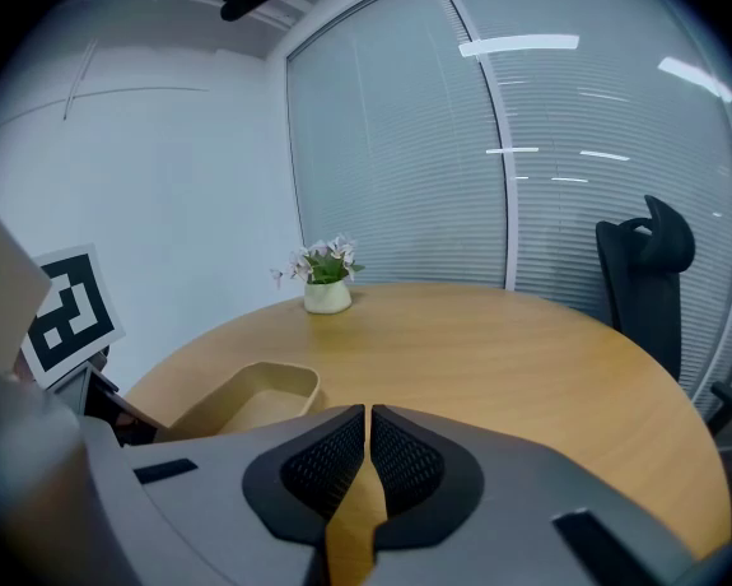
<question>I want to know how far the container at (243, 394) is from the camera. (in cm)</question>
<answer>I'd say 18.8 centimeters.</answer>
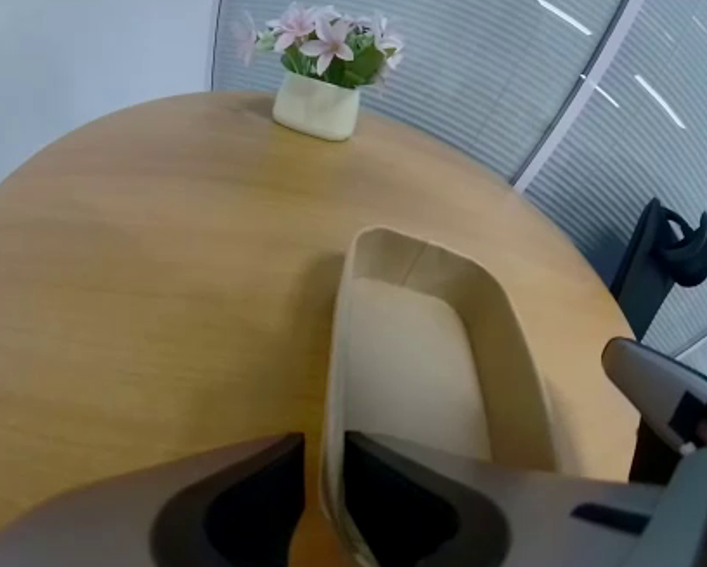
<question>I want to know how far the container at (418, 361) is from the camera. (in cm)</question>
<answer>I'd say 15.6 centimeters.</answer>
